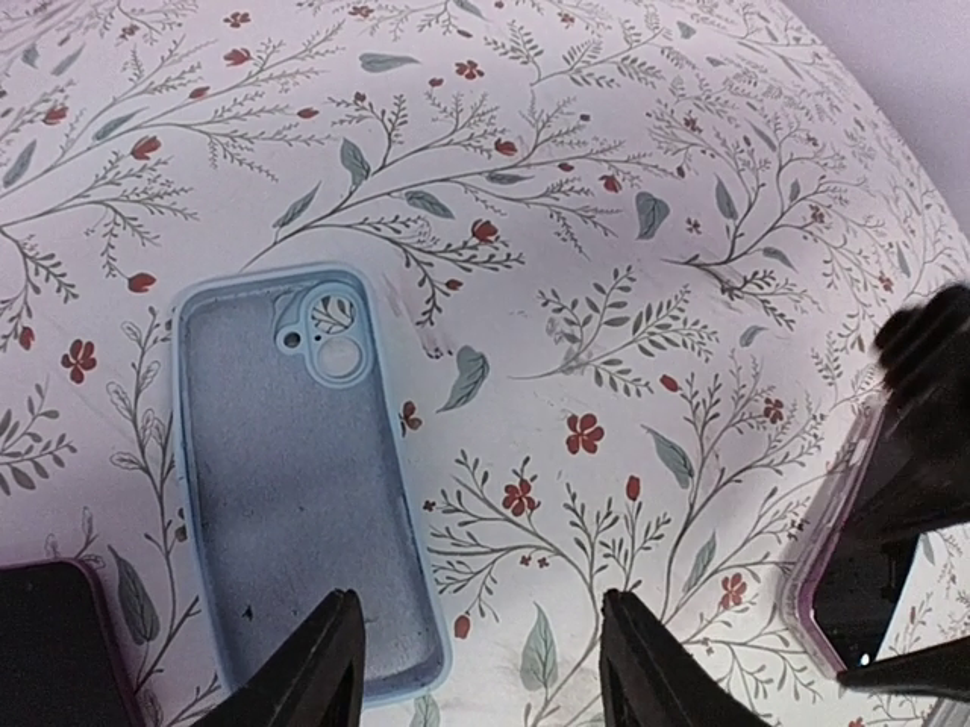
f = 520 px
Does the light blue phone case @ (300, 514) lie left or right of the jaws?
Left
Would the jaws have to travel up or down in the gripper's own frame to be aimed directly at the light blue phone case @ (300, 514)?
Down
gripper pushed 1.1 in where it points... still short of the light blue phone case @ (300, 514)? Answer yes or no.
Yes
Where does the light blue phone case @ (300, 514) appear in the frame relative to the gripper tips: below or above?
Above
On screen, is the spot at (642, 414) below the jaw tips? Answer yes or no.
No
